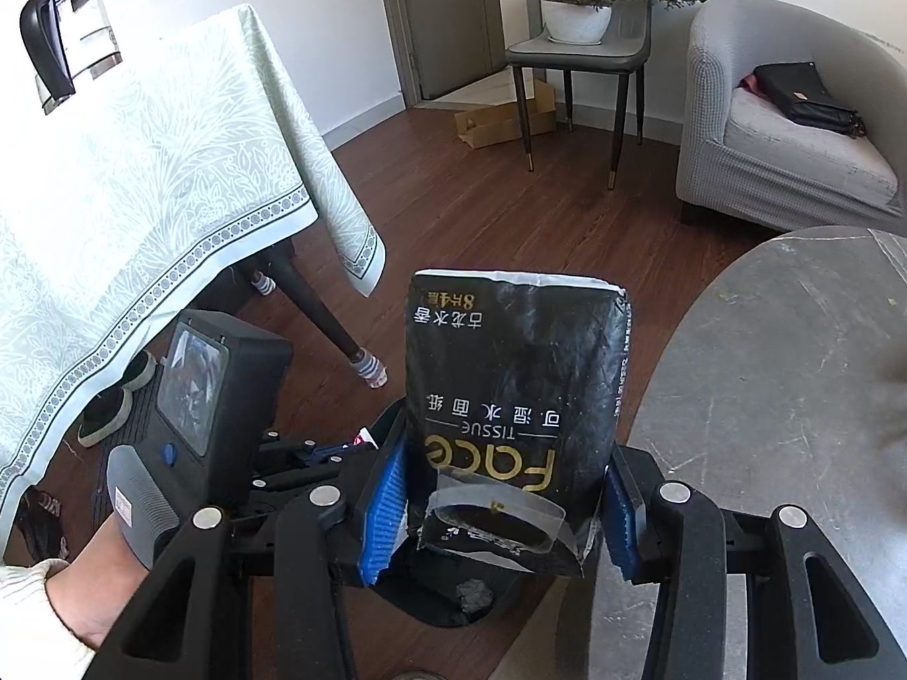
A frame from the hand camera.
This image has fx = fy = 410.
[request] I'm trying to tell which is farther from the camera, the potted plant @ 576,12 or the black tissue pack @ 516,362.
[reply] The potted plant.
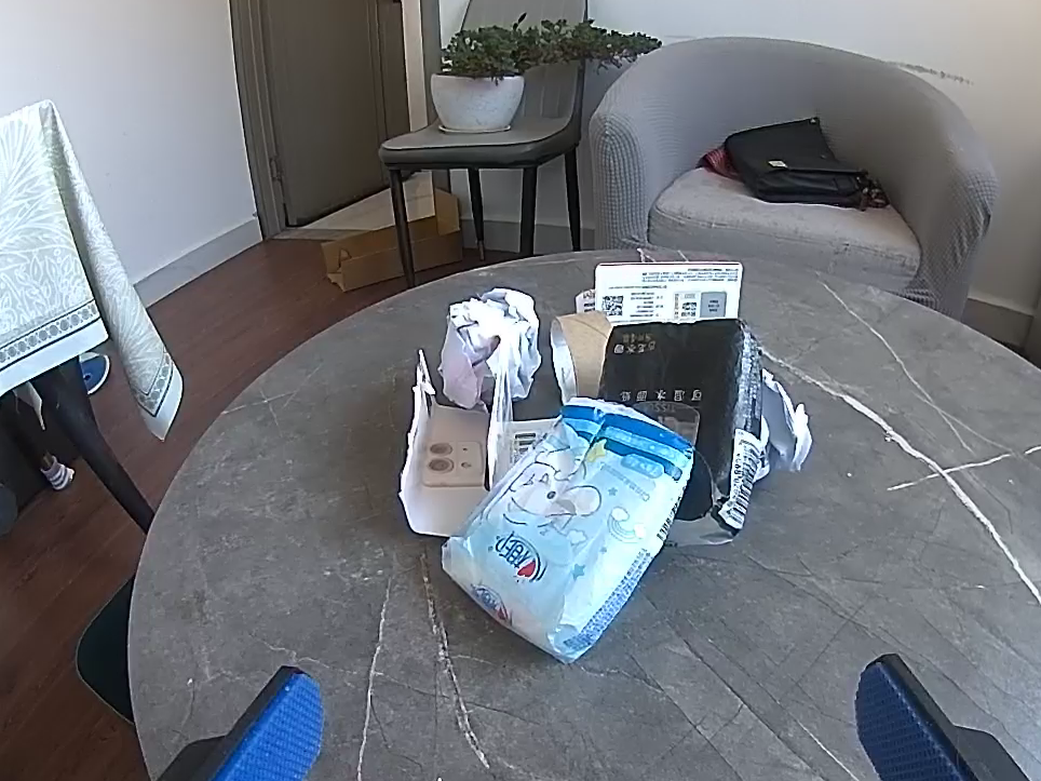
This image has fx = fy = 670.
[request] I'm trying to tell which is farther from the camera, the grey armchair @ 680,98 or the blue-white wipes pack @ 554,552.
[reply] The grey armchair.
